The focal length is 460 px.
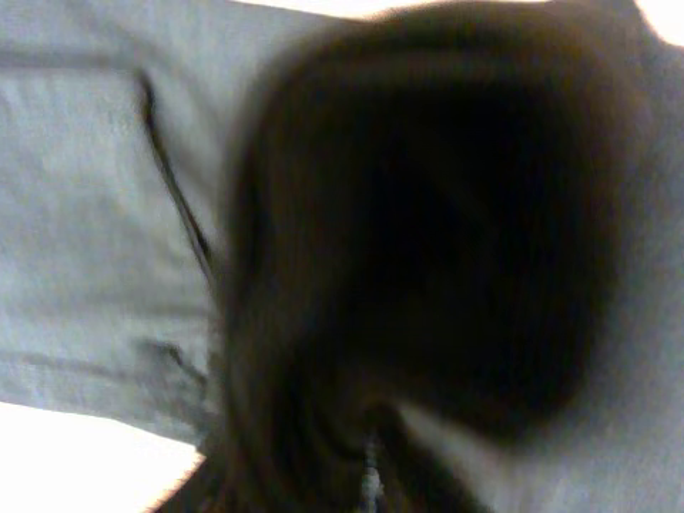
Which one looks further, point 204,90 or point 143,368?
point 143,368

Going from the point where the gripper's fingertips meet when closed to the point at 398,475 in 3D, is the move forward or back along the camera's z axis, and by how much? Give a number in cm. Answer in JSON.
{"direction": "back", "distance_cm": 3.1}

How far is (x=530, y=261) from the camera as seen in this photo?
14.6 centimetres

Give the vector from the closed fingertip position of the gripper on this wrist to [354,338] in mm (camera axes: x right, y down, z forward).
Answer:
(10, -7, 59)

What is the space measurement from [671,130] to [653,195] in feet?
0.061

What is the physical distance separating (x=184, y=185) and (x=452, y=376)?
0.110 metres

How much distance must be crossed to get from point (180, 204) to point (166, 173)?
0.011 meters

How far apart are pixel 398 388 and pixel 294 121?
0.305 ft

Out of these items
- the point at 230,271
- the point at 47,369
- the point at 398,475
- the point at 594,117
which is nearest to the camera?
the point at 398,475

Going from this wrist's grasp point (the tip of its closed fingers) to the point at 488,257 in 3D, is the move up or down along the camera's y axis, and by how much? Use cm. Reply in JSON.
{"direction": "up", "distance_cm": 3.4}

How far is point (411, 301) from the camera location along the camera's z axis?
0.150 m

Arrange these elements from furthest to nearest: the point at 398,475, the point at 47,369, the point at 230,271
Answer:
the point at 47,369 > the point at 230,271 > the point at 398,475

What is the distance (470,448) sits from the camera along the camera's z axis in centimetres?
16.5

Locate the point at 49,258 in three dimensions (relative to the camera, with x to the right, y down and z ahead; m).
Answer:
(-0.106, 0.001, 0.159)

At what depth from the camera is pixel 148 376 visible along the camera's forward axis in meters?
0.194

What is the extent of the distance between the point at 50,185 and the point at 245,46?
80 millimetres

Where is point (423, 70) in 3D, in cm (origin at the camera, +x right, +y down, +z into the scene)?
(2.3, -5.2, 13.0)

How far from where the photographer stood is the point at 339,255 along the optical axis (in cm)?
14.7

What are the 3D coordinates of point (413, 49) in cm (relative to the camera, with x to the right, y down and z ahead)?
(2.0, -5.8, 13.1)

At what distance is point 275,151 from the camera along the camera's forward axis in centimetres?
14.5

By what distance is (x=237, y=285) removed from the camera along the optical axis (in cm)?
16.0

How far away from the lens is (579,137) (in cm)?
13.5

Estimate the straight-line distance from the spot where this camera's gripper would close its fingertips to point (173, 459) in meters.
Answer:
0.155

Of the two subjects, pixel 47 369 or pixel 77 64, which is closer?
pixel 77 64

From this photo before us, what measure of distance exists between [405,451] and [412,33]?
0.363 feet

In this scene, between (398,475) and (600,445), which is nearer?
(398,475)

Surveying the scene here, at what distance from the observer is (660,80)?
13.2cm
